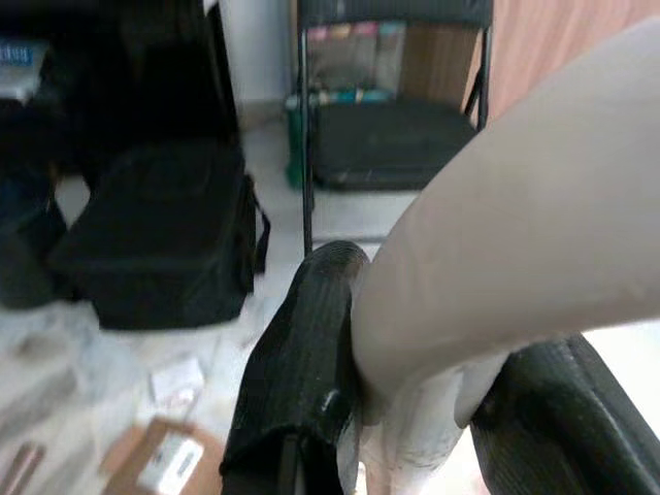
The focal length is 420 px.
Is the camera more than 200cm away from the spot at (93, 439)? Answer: no
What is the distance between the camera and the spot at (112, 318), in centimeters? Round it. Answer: 92cm
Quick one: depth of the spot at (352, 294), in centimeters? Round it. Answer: 7cm
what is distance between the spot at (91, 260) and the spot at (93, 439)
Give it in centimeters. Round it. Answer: 35cm
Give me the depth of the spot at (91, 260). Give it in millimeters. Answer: 817mm
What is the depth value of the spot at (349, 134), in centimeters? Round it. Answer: 86cm
